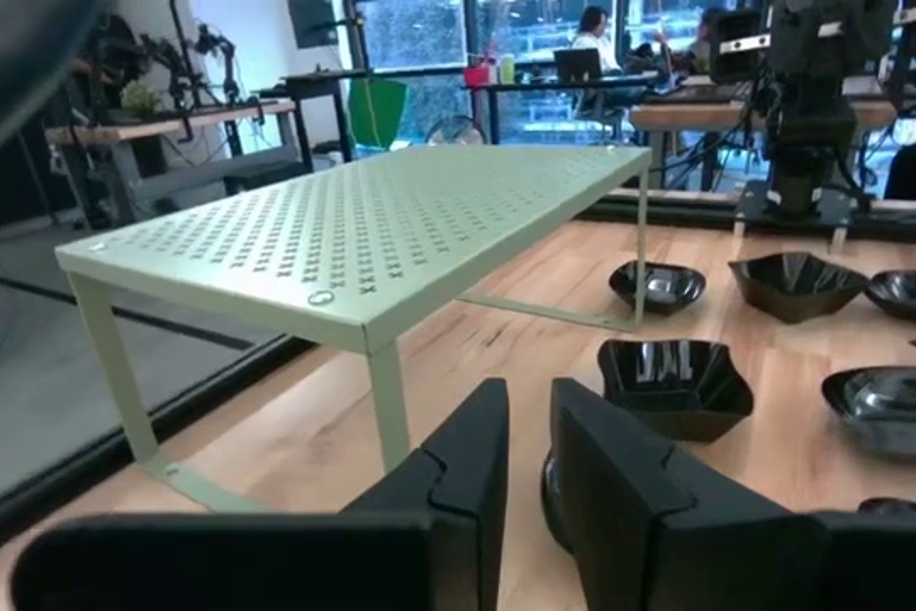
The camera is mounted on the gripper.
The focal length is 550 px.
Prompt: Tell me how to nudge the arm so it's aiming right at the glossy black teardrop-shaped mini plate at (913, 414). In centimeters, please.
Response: Right by 24.1cm and down by 11.0cm.

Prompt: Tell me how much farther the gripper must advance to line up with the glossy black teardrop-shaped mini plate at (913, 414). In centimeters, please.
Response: About 18.2cm.

